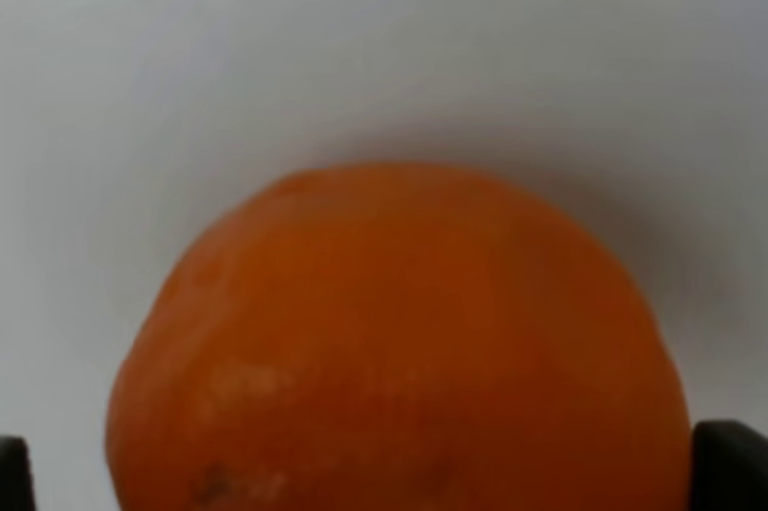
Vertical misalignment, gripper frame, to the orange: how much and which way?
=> 1.0 inches up
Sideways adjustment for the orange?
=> 0.1 inches to the right
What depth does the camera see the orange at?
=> 3.6 inches
